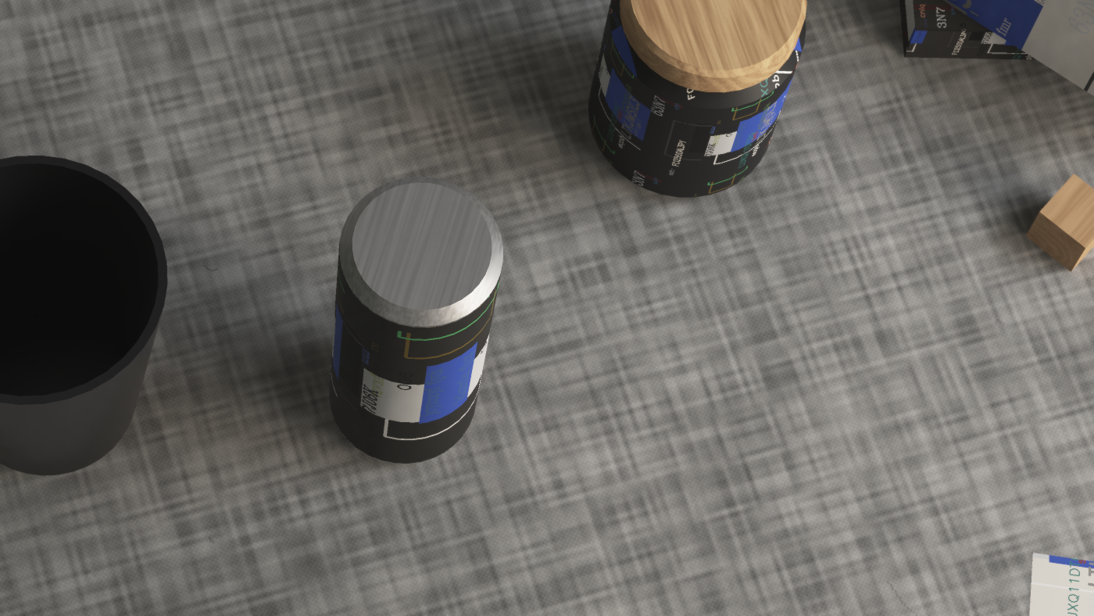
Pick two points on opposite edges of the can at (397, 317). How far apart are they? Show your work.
Actual size ≈ 5.2 cm
Endpoints: (335, 305), (488, 335)
Size in pixels = √((488 − 335)² + (335 − 305)²) = 156 px
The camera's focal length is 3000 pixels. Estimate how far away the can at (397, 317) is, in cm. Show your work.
Distance from the camera = focal length × actual size ÷ size in pixels = 3000 × 5.2 ÷ 156 = 100.0 cm
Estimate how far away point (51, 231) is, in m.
1.033
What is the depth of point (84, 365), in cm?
107.5
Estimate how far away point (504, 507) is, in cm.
107.3
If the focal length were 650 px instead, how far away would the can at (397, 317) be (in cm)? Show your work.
Distance from the camera = focal length × actual size ÷ size in pixels = 650 × 5.2 ÷ 156 = 21.7 cm
